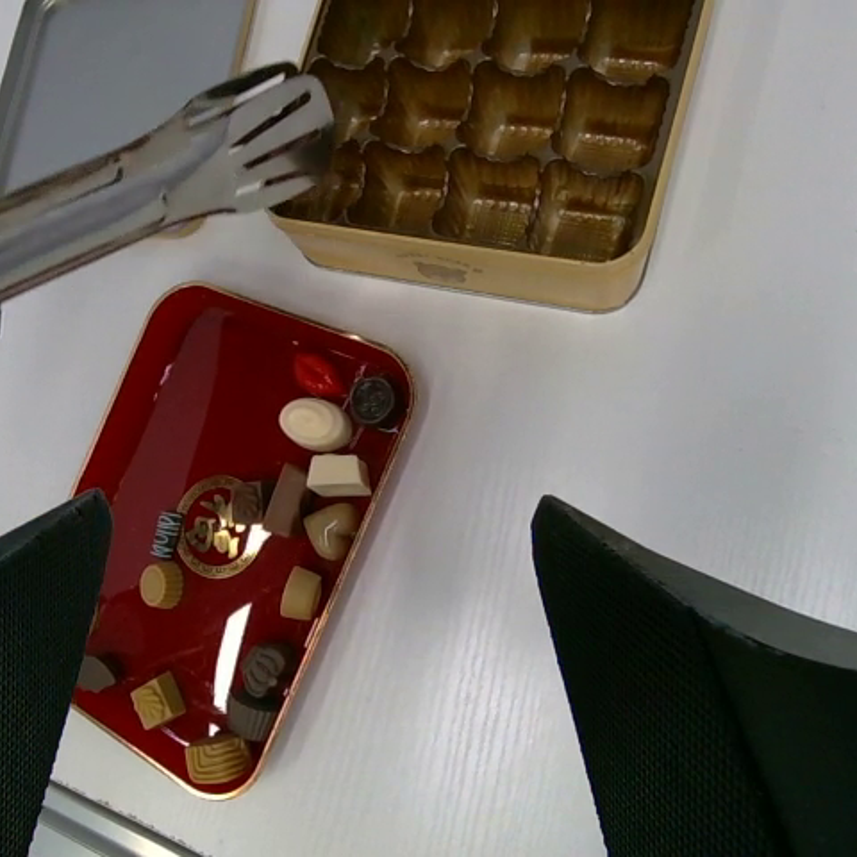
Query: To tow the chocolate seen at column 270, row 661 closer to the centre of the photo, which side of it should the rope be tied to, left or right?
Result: right
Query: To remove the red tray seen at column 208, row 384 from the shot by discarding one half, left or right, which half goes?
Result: left
